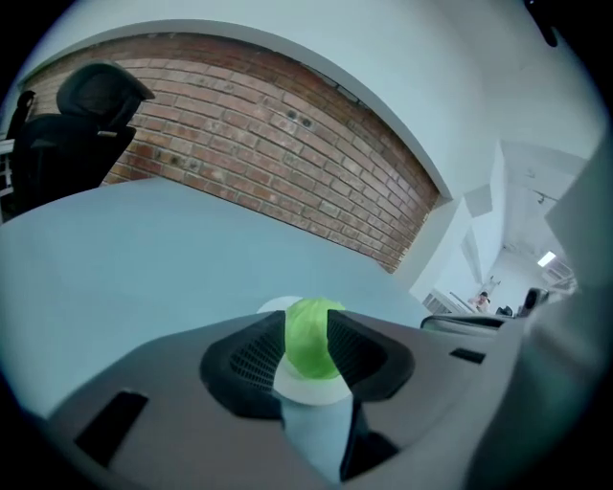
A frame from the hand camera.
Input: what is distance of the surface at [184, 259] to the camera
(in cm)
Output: 18.2
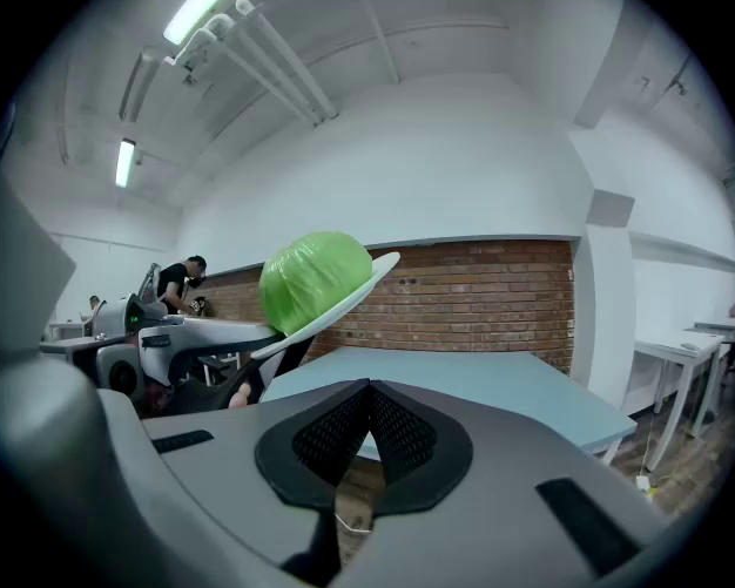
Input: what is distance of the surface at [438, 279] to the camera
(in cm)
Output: 100.3
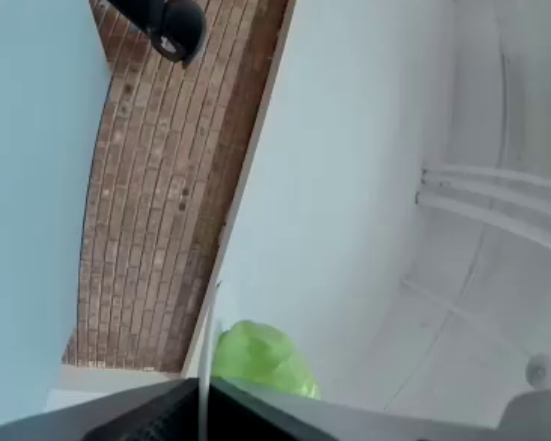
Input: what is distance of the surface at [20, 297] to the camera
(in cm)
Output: 26.4
